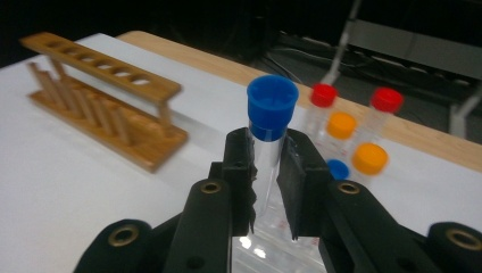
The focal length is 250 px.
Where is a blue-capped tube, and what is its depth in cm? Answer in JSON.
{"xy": [272, 89], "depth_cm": 6.7}
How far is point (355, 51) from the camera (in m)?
1.925
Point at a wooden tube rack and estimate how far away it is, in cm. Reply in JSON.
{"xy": [139, 134], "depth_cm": 31.0}
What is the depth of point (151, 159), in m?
0.282
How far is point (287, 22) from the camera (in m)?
2.089
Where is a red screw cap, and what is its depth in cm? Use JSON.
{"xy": [387, 99], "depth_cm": 19.9}
